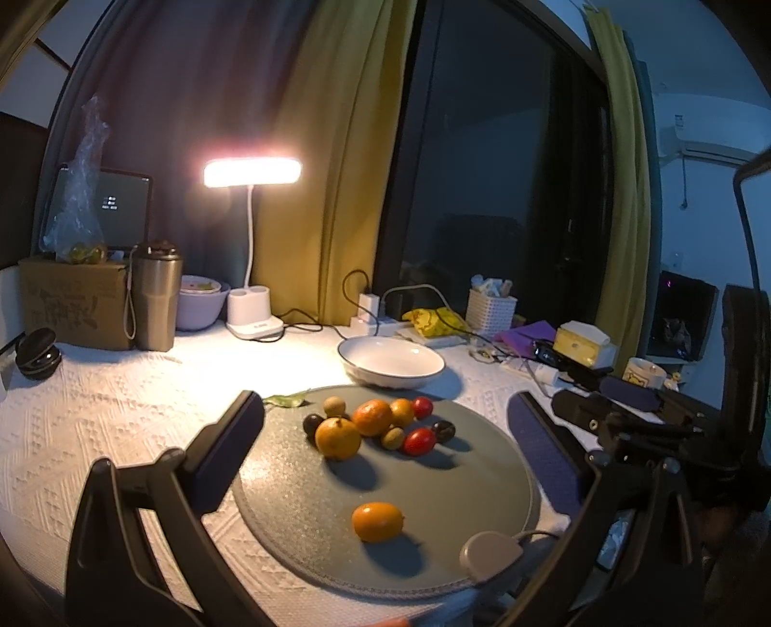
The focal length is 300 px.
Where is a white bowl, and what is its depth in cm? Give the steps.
Pixel: (384, 362)
Edge pixels: (341, 358), (444, 367)
Span in pixels = sqrt((444 - 341)**2 + (367 - 358)**2) = 103 px
Actual span ~ 17.0 cm
Distance = focal length * actual span / span in pixels = 300 * 17.0 / 103 = 49.5 cm
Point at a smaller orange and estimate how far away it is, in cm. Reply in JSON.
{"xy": [403, 410], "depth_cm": 32.3}
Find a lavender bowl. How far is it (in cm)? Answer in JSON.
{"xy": [196, 312], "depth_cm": 44.7}
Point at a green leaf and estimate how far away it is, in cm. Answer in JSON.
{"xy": [295, 399], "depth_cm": 34.5}
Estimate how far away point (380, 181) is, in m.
0.561
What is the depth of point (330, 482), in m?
0.229
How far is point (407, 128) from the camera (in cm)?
64.9
